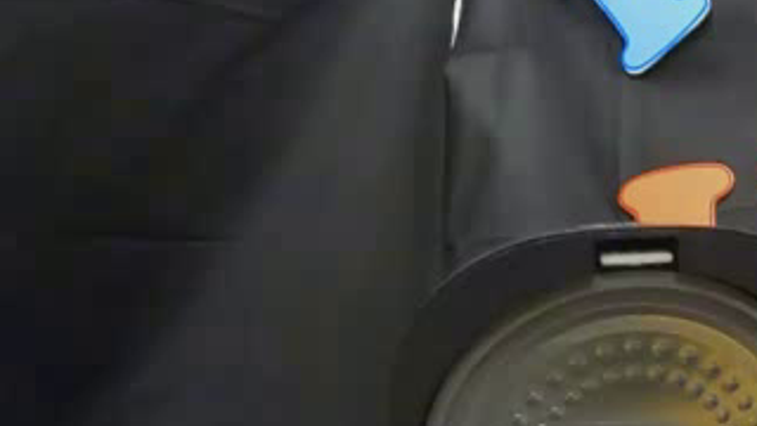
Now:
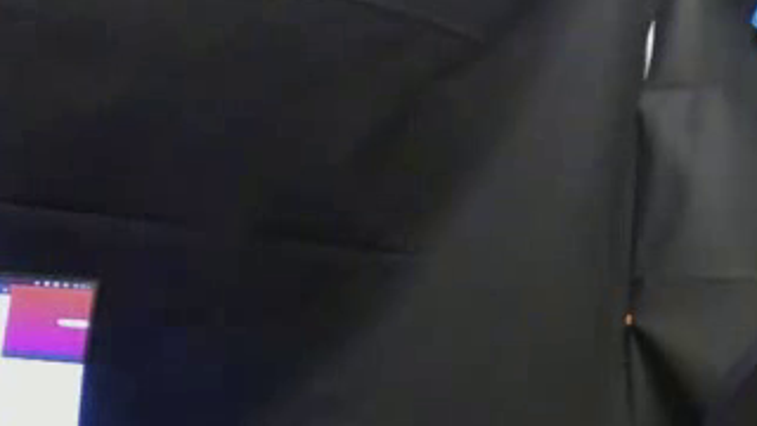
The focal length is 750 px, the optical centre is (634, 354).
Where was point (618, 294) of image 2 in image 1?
[432, 261]
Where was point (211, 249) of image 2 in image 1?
[23, 253]
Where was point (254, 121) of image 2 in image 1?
[55, 122]
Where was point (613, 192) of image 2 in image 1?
[420, 162]
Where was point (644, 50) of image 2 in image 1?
[451, 18]
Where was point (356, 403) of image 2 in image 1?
[175, 395]
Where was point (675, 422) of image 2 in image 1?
hidden
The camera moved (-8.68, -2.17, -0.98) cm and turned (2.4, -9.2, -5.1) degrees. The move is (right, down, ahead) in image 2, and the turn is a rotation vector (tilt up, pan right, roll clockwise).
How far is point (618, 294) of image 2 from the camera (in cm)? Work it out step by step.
Same point in image 1: (432, 261)
Lens distortion: too large to triangulate
Depth ≈ 112.9 cm
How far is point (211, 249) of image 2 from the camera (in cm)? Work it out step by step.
Same point in image 1: (23, 253)
Lens distortion: too large to triangulate
Depth ≈ 76.9 cm
